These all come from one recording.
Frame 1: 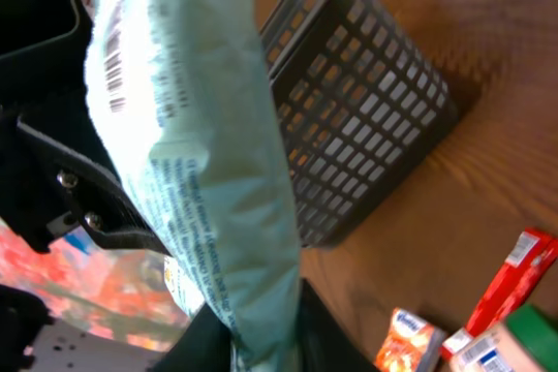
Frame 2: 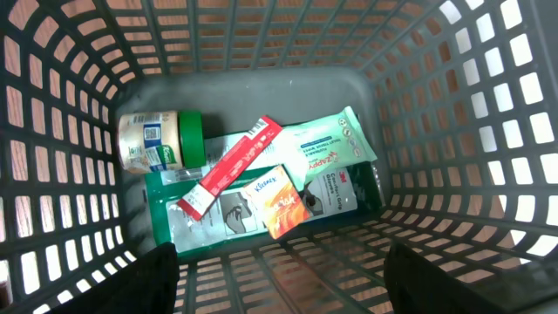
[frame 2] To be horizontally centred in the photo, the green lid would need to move right.
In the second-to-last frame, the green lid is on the right.
